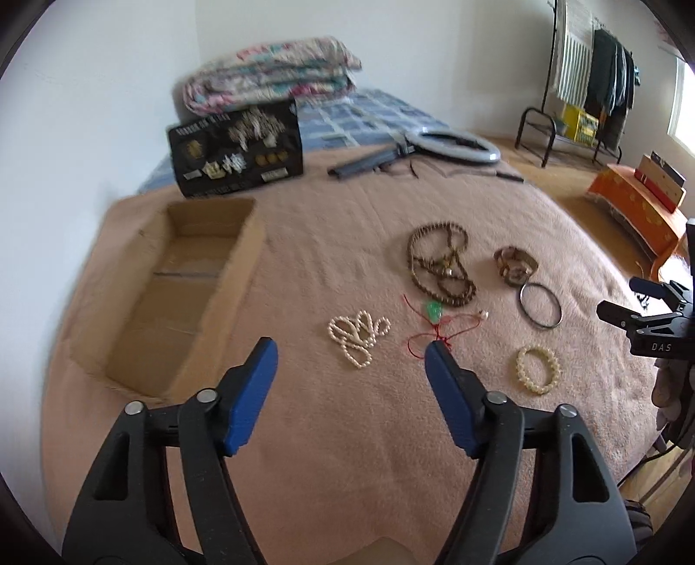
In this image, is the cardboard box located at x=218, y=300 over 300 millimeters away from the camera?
no
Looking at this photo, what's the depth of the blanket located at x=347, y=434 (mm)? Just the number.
189
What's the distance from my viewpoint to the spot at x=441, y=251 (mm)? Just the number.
333
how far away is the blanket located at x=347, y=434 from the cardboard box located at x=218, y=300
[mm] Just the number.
156
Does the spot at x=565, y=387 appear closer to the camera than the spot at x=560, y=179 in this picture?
yes
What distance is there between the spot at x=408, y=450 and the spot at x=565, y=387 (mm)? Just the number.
184
